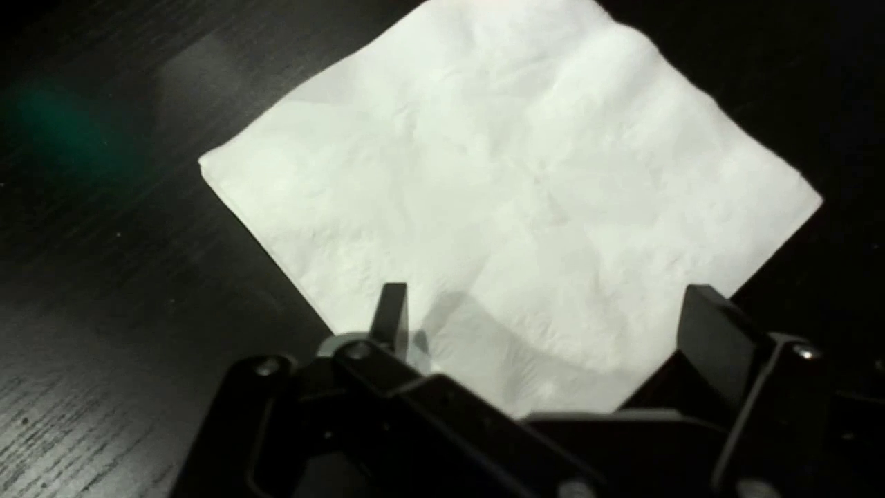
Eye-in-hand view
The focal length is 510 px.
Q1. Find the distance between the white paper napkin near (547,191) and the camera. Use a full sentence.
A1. The estimated depth of the white paper napkin near (547,191) from the camera is 19.0 centimetres.

